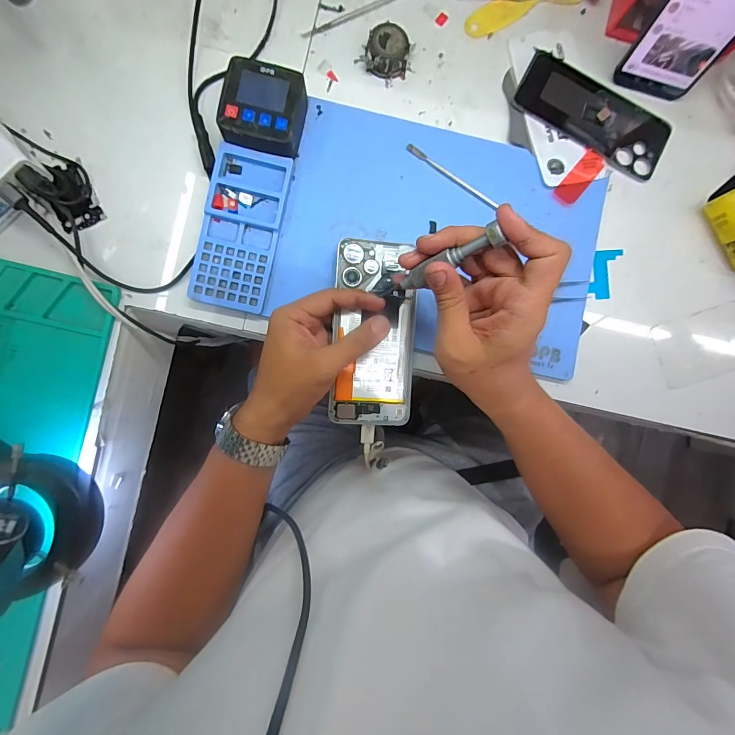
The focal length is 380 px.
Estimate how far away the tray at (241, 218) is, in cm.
36.0
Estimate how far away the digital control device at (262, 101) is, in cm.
35.4
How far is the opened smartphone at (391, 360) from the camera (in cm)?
34.6
